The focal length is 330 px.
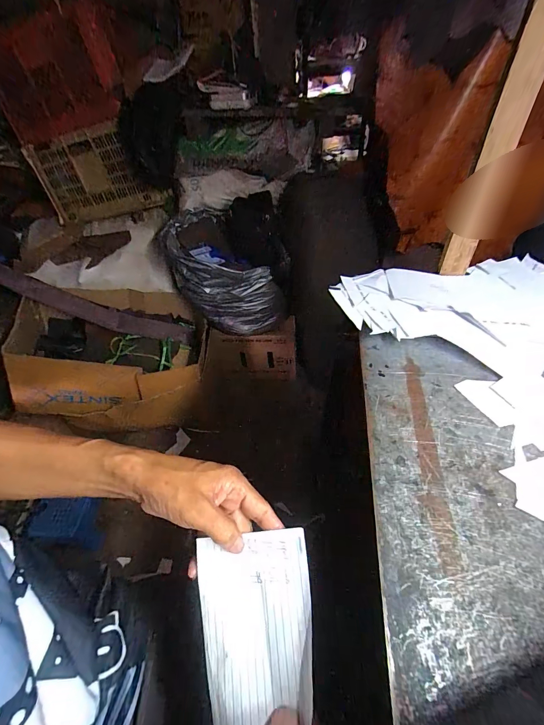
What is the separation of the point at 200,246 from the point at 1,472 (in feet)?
3.603

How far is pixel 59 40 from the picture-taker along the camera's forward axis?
103.6cm

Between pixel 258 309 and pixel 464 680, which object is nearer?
pixel 464 680

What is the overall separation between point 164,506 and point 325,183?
1.322m

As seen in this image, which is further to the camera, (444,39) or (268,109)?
(268,109)

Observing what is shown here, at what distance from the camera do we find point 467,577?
23.5 cm

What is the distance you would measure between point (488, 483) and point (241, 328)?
1.112 metres

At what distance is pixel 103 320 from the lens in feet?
4.544

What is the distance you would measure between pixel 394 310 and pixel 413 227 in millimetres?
846

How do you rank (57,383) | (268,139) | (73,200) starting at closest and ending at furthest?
(57,383) < (268,139) < (73,200)

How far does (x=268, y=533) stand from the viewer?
0.295 metres

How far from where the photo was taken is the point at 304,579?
0.910 feet

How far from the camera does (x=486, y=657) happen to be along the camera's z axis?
0.206 meters

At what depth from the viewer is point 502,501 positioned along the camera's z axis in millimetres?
272

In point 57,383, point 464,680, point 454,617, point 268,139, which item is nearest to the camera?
point 464,680

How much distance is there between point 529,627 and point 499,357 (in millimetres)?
247

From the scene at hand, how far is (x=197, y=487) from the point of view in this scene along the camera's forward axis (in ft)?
0.933

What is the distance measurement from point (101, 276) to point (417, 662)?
4.986 feet

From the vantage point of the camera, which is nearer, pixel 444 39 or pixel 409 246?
pixel 444 39

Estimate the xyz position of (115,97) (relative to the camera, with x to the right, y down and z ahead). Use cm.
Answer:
(-54.3, -92.0, 115.3)

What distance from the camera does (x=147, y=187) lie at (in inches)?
53.74

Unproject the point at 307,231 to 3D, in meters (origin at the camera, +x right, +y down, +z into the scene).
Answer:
(0.140, -0.519, 1.317)

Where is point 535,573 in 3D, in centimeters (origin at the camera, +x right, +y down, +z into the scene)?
(18.8, 15.0, 23.7)
